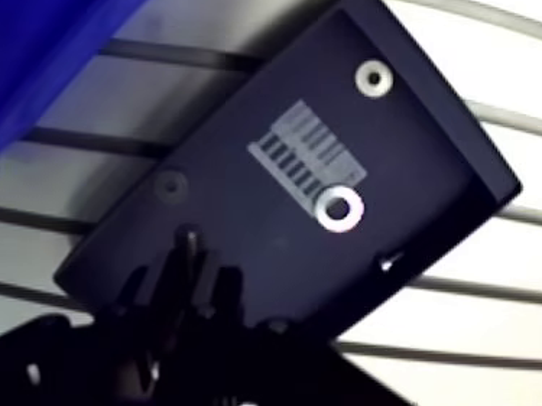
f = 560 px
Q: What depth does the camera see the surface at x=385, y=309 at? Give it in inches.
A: 12
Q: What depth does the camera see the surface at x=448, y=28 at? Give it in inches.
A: 10
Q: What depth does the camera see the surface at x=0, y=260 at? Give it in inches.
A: 12
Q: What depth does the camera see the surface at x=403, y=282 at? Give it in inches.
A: 11
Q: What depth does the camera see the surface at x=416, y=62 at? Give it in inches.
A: 9
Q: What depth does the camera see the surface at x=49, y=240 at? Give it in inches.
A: 12
